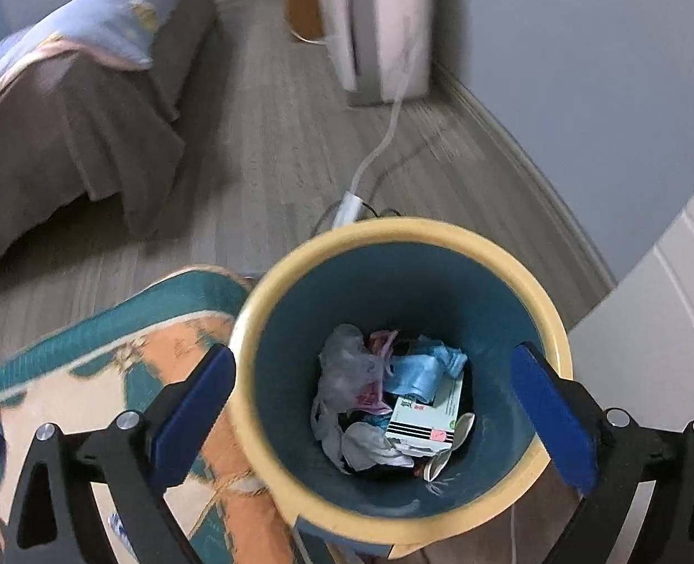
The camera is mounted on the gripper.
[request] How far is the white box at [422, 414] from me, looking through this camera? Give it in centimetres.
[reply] About 34.6 cm.
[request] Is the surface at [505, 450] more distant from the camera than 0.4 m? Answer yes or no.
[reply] No.
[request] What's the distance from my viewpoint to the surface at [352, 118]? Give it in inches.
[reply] About 32.1 in.
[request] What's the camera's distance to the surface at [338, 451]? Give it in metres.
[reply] About 0.361 m.
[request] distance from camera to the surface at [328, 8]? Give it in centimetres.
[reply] About 70.7 cm.
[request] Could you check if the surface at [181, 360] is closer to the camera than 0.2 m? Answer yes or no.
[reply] No.
